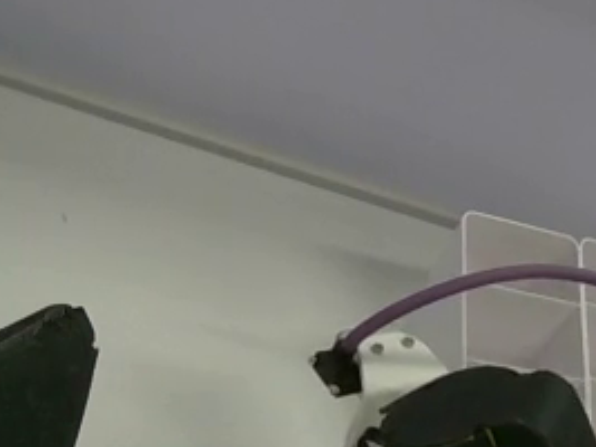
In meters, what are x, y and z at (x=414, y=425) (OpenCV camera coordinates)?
(0.042, 0.073, 0.315)

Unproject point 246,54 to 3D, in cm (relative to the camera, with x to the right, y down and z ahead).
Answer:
(-4.3, -14.6, 76.4)

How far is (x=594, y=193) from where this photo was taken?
831 millimetres

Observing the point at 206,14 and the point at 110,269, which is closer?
the point at 110,269

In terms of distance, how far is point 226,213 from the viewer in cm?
72.3

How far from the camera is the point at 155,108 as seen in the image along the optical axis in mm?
804

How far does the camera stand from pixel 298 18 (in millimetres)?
741

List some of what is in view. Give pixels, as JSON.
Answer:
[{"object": "organizer", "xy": [554, 293]}]

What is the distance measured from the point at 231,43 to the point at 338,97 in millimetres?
105

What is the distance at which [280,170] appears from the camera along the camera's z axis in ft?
2.635

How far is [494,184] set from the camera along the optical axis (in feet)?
2.732

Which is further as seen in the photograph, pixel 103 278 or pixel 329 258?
pixel 329 258

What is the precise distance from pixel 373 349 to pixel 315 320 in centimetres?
25.6

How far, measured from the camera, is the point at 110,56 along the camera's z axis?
774mm

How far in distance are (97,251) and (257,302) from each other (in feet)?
0.398

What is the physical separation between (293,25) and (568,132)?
0.271 meters

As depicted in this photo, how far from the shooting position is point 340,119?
798 mm

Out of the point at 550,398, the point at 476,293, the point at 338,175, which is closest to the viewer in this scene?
the point at 550,398
